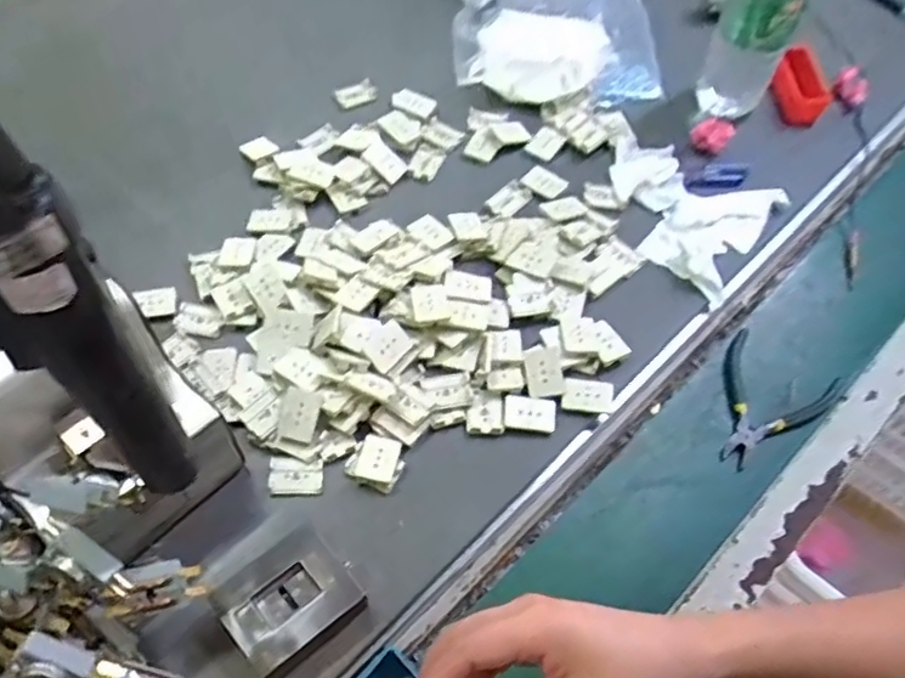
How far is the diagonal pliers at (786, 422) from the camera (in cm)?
57.1
